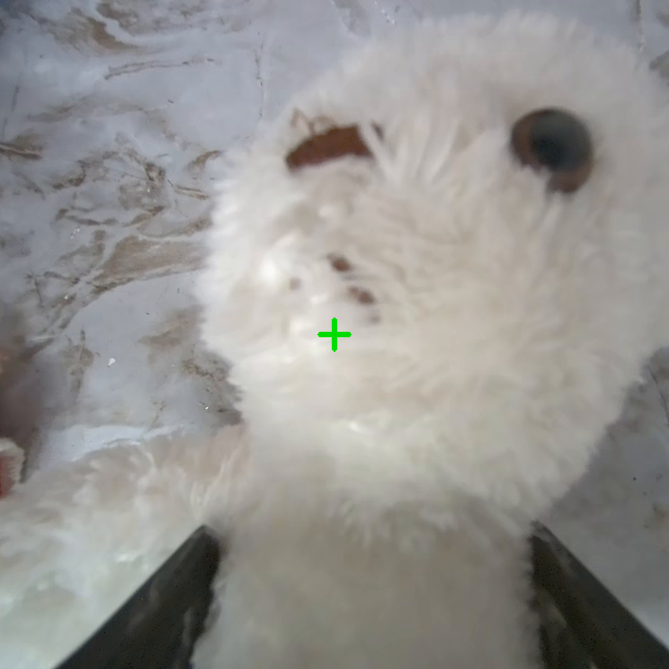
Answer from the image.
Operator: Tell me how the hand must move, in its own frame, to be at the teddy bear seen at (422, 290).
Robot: right: 11 mm; up: 62 mm; forward: 5 mm
